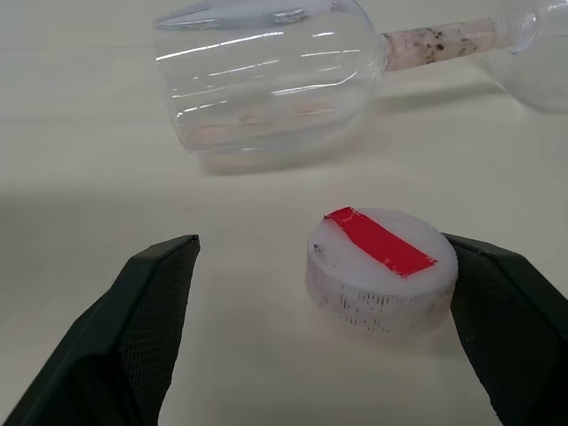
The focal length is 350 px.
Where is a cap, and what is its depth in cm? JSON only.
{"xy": [380, 268], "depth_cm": 8.2}
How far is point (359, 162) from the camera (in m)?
0.177
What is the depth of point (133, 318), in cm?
6.1
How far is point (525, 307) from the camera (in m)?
0.064
